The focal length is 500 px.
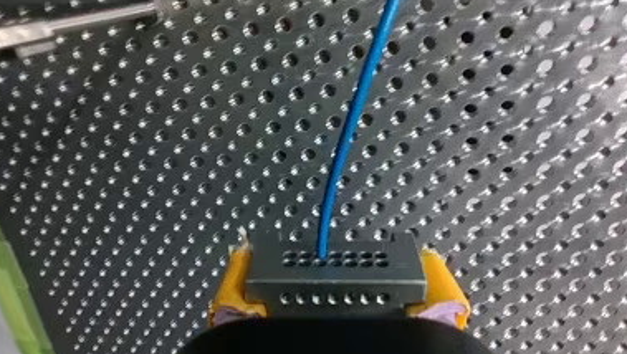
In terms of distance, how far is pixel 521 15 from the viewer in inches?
10.16

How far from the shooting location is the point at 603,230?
29.3 centimetres

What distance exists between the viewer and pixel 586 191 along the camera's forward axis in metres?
0.286

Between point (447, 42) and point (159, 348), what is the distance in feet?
1.116

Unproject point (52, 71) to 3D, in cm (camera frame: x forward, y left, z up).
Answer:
(34.2, 17.4, 7.0)

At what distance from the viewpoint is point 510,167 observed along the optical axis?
294 mm

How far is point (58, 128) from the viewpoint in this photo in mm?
360

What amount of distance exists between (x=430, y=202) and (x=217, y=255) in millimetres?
164

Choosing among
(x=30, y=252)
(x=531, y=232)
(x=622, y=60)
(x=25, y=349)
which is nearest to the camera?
(x=622, y=60)

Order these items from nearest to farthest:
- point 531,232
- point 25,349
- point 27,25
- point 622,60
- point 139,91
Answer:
1. point 27,25
2. point 622,60
3. point 531,232
4. point 139,91
5. point 25,349

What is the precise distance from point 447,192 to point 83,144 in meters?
0.254

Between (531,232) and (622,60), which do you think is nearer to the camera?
(622,60)

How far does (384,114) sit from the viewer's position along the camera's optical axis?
29.7 centimetres

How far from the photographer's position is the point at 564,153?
0.281 metres

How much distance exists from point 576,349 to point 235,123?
274mm

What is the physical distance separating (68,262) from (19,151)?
99 mm

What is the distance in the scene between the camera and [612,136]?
0.271 metres

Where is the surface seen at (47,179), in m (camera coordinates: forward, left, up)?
(0.383, 0.200, -0.002)

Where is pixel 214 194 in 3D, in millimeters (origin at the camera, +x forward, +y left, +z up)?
(351, 70, -12)

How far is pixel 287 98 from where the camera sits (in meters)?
0.308

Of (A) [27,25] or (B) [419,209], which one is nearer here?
(A) [27,25]

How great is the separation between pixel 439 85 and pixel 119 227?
258mm

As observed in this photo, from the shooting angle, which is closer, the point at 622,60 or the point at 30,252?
the point at 622,60
